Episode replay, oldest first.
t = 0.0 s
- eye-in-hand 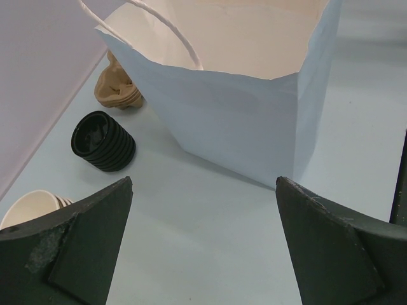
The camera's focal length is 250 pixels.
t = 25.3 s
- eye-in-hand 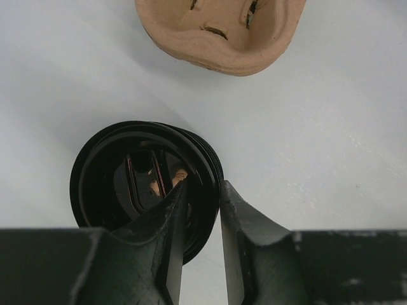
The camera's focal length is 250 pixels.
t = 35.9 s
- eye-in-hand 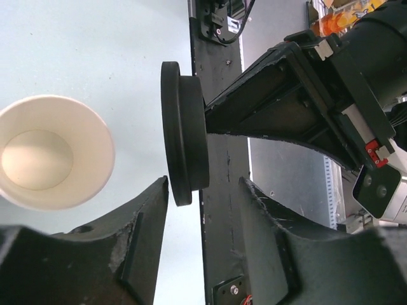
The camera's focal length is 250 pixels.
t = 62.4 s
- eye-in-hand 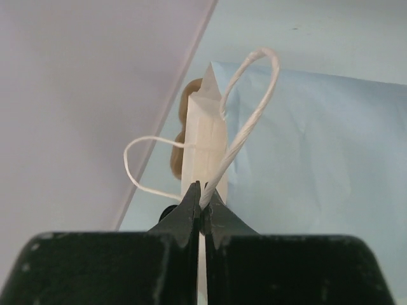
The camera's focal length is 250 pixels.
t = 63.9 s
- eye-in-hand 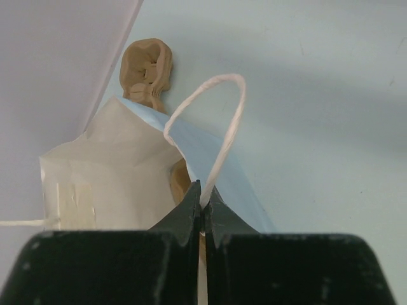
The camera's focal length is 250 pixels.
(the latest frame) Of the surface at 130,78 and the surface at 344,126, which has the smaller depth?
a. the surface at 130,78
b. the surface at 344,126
b
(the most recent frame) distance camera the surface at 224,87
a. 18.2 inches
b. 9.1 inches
a
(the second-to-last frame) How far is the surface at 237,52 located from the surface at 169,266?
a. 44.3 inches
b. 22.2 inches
b
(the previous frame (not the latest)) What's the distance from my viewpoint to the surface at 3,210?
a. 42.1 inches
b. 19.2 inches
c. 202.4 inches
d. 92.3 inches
b
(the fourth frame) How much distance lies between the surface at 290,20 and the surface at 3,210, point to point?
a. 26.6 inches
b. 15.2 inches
a
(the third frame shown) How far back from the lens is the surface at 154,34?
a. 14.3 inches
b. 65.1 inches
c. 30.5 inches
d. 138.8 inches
a
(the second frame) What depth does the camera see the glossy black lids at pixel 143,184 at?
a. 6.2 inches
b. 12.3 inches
a
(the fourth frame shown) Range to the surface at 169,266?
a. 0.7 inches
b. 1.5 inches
b
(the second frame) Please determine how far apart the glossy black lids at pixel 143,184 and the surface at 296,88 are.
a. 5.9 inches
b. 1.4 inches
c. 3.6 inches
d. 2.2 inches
a
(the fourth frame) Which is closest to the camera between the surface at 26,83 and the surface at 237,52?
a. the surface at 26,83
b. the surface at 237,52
a
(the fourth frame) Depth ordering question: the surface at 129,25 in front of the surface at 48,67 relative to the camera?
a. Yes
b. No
b
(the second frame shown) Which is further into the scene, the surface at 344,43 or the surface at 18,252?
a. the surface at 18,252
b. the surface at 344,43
b
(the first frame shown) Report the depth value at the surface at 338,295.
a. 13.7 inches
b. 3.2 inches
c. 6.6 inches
b
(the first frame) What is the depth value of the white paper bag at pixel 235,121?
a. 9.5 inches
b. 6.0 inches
a
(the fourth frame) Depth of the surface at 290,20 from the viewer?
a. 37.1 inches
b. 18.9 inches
b
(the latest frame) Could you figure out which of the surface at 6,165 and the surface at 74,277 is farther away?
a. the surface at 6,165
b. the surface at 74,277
a
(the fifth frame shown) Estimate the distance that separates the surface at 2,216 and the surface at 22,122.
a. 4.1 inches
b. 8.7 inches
b
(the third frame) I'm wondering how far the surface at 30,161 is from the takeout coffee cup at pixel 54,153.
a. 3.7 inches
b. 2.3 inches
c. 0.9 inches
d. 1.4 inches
c
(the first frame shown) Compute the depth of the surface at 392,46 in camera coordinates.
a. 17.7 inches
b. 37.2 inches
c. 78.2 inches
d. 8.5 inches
a
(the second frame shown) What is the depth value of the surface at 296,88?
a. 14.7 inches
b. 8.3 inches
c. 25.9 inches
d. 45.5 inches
b
